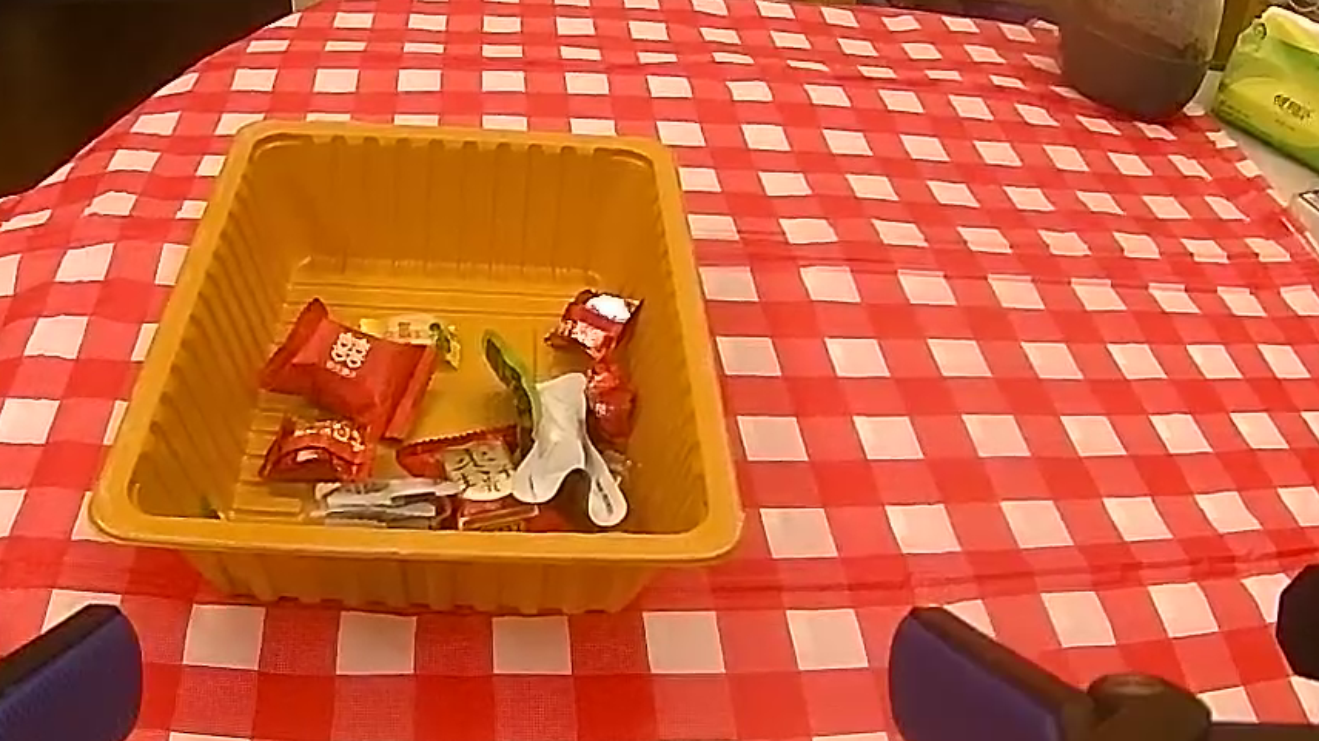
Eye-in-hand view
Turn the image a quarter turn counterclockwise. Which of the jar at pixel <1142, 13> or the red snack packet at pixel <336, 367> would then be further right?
the red snack packet
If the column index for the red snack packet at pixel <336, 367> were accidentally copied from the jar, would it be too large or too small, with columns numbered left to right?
too large
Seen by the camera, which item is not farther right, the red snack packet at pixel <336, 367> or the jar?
the red snack packet
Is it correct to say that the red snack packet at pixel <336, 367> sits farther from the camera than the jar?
no
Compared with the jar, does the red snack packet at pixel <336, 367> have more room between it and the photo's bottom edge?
no
